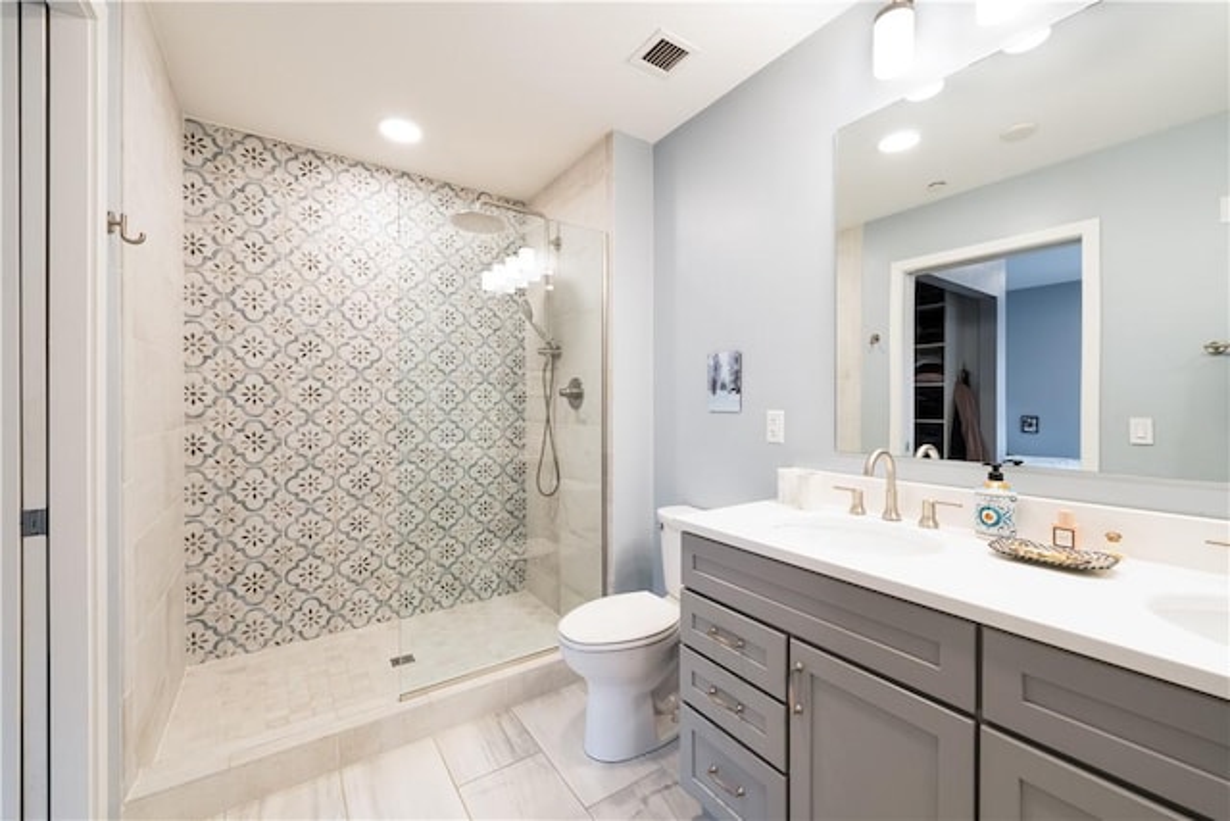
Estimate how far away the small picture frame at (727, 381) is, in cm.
200.8
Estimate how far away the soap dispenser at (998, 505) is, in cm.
122.8
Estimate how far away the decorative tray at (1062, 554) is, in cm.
104.6
